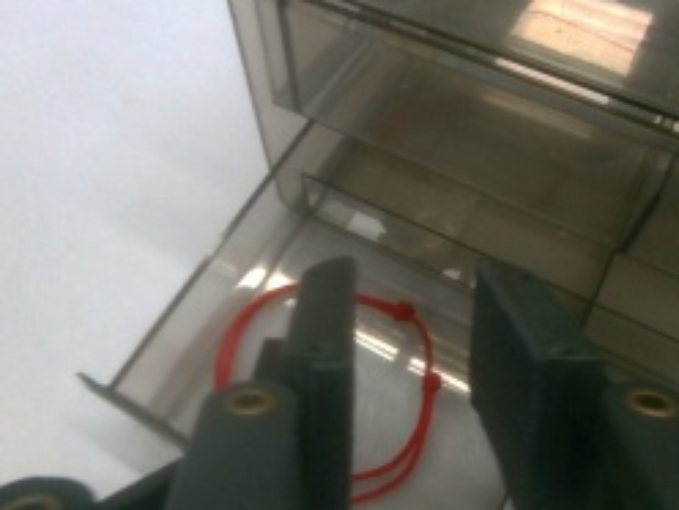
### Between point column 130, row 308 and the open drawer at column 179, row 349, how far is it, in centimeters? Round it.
2 cm

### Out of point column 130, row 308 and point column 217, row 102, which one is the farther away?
Point column 217, row 102

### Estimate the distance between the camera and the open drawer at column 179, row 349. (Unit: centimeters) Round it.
15 cm

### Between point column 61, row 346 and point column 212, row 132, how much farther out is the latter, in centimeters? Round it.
3 cm

